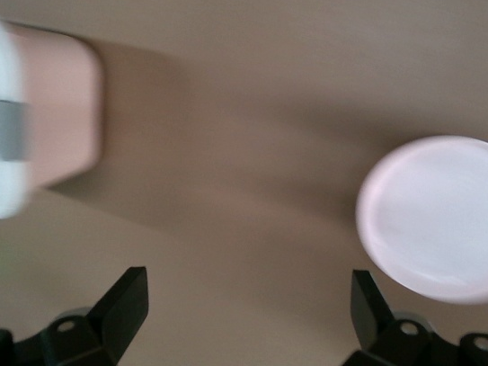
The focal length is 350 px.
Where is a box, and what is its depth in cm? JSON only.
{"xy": [40, 123], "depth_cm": 39.6}
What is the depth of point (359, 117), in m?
0.394
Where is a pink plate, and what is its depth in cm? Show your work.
Location: (457, 218)
Edges: (432, 298), (484, 142)
Apparent span = sqrt((484 - 432)^2 + (298 - 142)^2) = 164 px
Actual span ≈ 18.3 cm
Depth = focal length * actual span / apparent span = 350 * 18.3 / 164 = 39.1 cm
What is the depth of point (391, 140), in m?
0.388
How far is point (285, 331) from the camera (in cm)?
48.3
